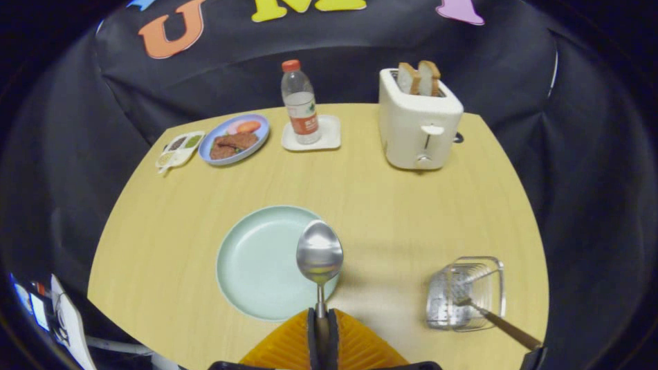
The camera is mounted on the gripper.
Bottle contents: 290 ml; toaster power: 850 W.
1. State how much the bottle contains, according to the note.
290 ml
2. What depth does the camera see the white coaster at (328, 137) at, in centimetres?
53.7
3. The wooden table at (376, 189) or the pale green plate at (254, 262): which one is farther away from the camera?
wooden table
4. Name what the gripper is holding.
A metal spoon.
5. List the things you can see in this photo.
There is a spoon, a pale green plate, a plate of food, a small divided dish, a bottle on a white dish, a toaster with bread, a wire basket with a utensil, and some colorful letters on a dark cloth.
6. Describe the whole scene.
A pale wooden table stands in front of dark fabric with colorful letters on it. A plate of food, a bottle on a white dish and a white toaster with bread sit toward the back. Nearer the camera are a pale green plate, a metal spoon and a wire basket with a utensil in it.
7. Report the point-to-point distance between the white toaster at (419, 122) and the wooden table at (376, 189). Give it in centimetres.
16.9
